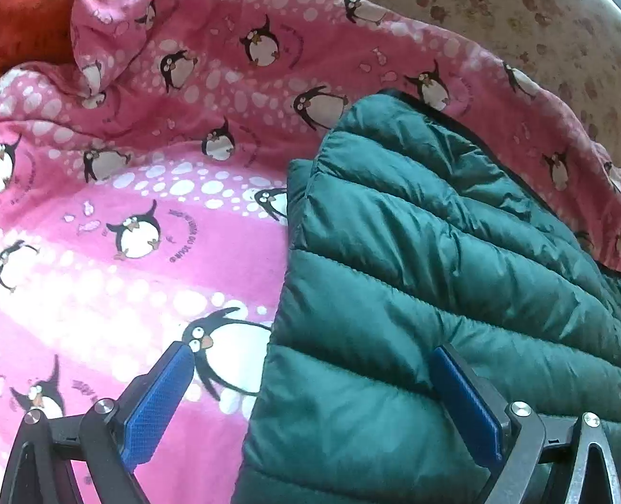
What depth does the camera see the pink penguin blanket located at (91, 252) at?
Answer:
About 16 cm.
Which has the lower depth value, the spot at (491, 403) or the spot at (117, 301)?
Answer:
That would be the spot at (491, 403).
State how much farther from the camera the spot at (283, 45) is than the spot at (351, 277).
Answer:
The spot at (283, 45) sits 14 cm further back.
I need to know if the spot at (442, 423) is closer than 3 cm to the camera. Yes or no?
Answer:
no
